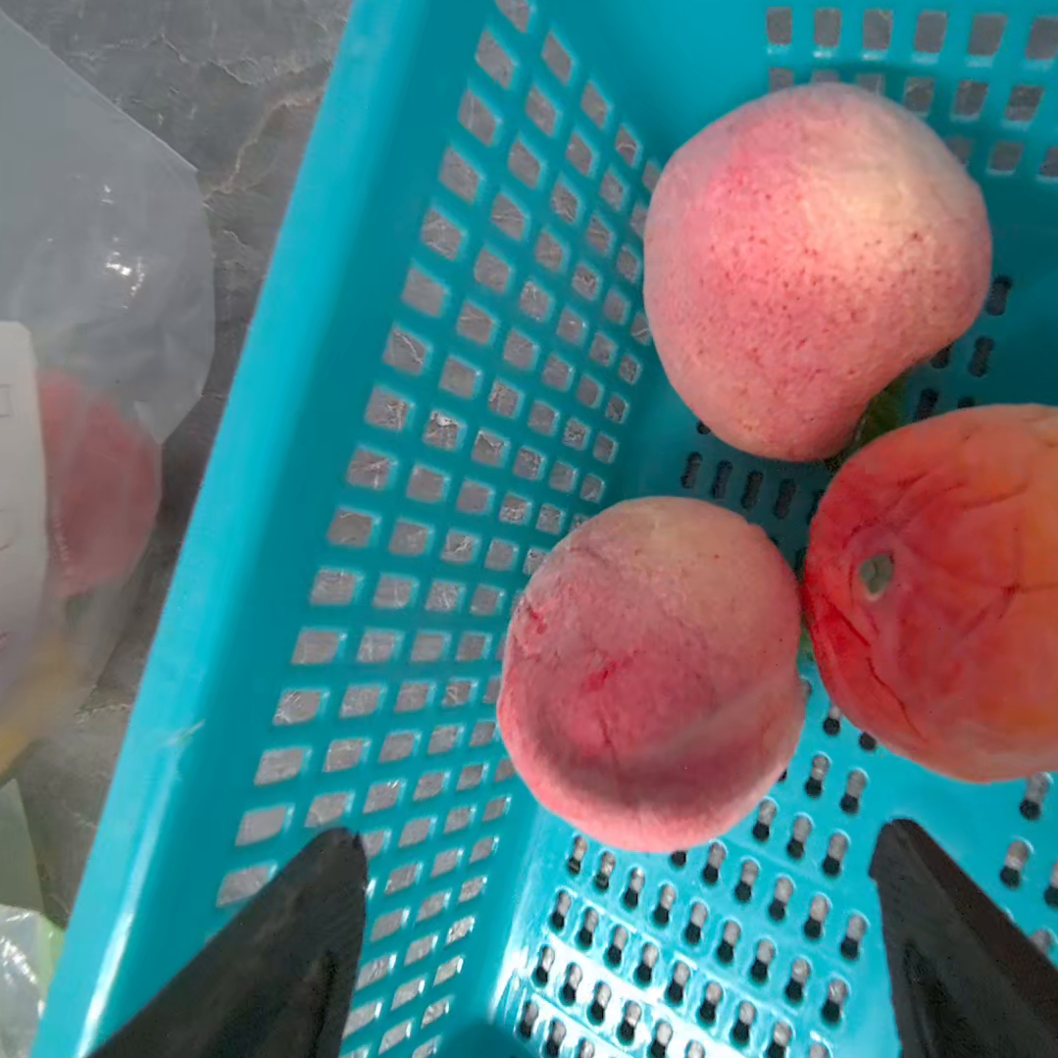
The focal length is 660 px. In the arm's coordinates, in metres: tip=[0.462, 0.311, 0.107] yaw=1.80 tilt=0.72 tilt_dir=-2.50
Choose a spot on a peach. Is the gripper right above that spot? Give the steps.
Peach: pixel (652, 674)
Going straight down, the gripper lands at: (667, 835)
Offset right in the image: about 0.000 m
Offset up in the image: about 0.028 m
Image right, in the arm's axes = (cos(yaw), sin(yaw)) = (cos(1.80), sin(1.80)) = (-0.227, 0.974)
Image up, in the arm's axes = (-sin(yaw), cos(yaw)) = (-0.974, -0.227)
Move = offset right * image right + offset up * image up = 0.000 * (-0.227, 0.974) + 0.028 * (-0.974, -0.227) = (-0.027, -0.006) m
Goal = tip + move = (0.462, 0.311) + (-0.027, -0.006) = (0.435, 0.305) m
Length of the move = sqrt((-0.027)^2 + (-0.006)^2) = 0.028 m
Lined up (within 0.02 m)? 0.028 >= 0.02, so no
